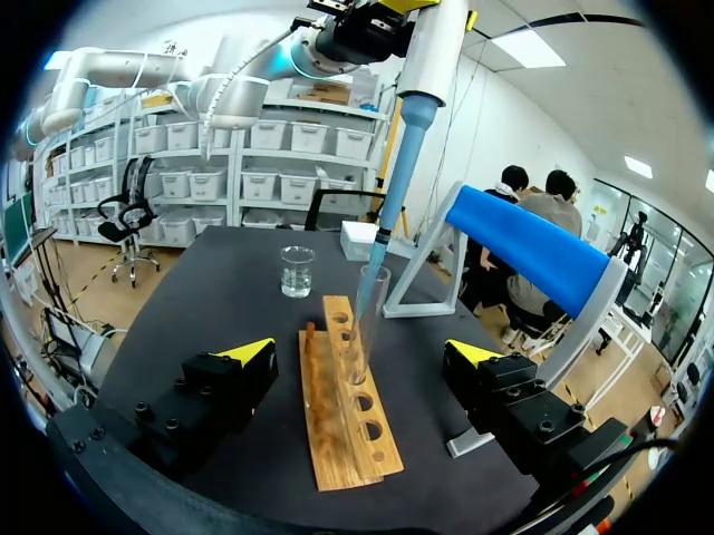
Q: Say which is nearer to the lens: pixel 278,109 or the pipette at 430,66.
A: The pipette at 430,66.
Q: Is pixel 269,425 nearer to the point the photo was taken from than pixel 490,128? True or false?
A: True.
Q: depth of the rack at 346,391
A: About 0.198 meters.
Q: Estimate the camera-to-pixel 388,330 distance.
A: About 0.407 meters.
